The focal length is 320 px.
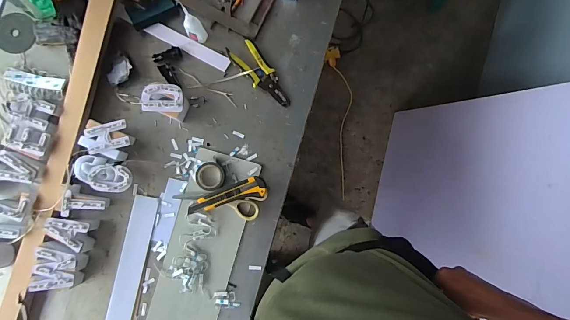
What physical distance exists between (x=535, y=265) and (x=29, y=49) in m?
1.292

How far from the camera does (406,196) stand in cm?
119.5

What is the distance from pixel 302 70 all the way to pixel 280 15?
0.134 m

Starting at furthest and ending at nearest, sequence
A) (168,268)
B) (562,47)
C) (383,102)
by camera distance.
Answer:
(383,102) > (562,47) > (168,268)

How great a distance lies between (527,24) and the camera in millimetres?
1292

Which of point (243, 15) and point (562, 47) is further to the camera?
point (562, 47)

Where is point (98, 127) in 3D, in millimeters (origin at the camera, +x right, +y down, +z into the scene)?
(-365, -64, 634)

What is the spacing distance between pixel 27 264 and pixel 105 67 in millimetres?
416

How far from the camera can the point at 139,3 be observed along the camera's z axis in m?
0.691

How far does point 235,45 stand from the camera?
0.695 meters

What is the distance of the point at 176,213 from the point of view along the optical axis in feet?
2.201

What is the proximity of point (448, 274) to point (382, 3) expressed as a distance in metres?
1.314

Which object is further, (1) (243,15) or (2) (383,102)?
(2) (383,102)

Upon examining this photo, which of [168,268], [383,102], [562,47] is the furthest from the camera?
[383,102]

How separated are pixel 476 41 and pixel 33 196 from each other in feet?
5.689

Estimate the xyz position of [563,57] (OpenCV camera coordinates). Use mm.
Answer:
(961, -353, 1116)

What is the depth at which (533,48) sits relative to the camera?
1.245 meters

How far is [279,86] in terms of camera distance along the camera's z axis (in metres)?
0.695

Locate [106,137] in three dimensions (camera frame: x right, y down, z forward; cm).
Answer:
(-34.9, -4.5, 63.4)

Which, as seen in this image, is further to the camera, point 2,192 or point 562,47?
point 562,47

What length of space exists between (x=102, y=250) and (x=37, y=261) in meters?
0.109

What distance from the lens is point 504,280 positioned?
881mm

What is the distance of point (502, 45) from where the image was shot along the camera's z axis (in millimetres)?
1397
